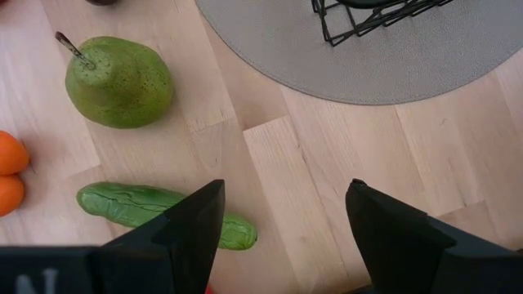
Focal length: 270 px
**Is it a move to the right to line the TCP up with the cucumber at pixel (155, 207)?**
no

**What's the along-axis gap between the gripper tips and the cucumber at pixel (155, 207)? (in inches) Number only.**
3.4

